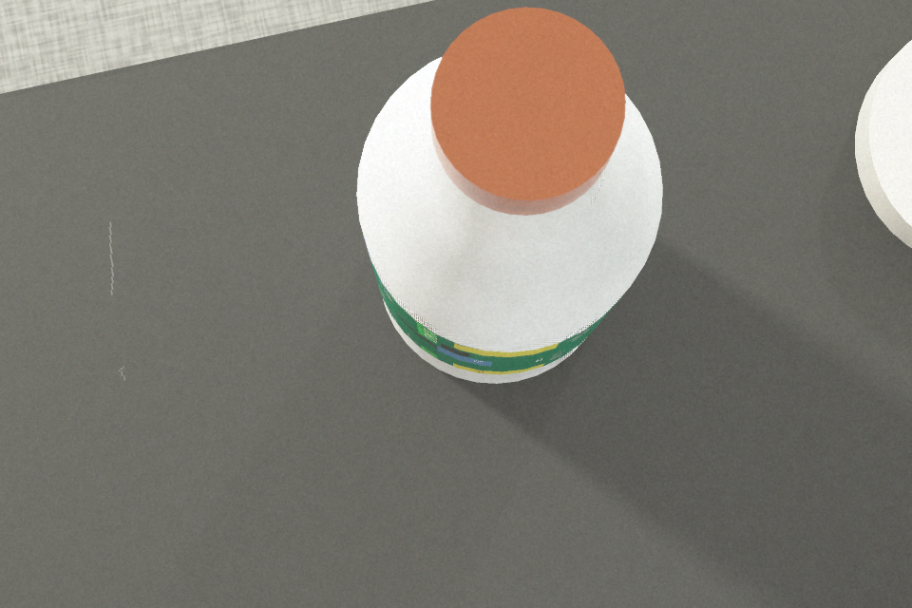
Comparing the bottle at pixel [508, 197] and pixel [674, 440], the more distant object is pixel [674, 440].
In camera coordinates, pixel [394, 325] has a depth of 54.8 cm.
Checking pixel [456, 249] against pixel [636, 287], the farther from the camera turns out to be pixel [636, 287].
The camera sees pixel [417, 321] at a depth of 44.3 cm.
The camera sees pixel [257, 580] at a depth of 55.3 cm.
